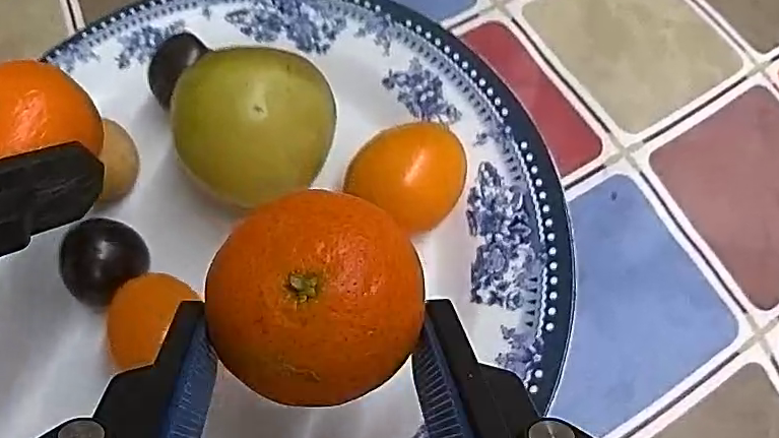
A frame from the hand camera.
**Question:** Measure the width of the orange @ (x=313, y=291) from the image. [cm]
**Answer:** around 3.9 cm

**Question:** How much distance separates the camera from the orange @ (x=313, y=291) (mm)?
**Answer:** around 102 mm

